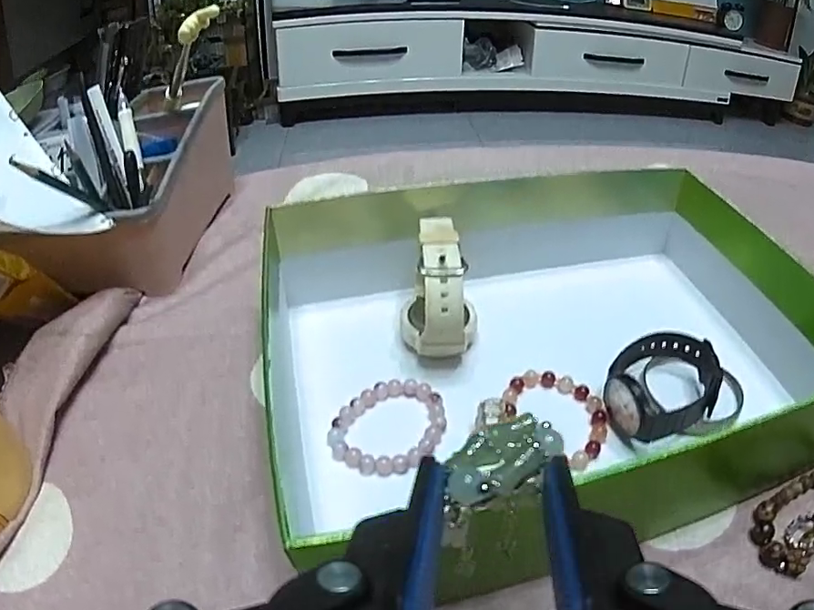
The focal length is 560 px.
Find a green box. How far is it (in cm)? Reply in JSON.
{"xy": [346, 254], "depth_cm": 31.8}
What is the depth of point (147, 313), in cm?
31.9
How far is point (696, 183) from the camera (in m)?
0.352
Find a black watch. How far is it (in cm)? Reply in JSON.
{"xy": [635, 414], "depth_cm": 25.4}
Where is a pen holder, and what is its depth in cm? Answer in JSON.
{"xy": [144, 250], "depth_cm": 31.0}
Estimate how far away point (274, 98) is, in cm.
165.8
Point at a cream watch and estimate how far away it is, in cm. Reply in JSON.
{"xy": [437, 320], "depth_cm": 27.2}
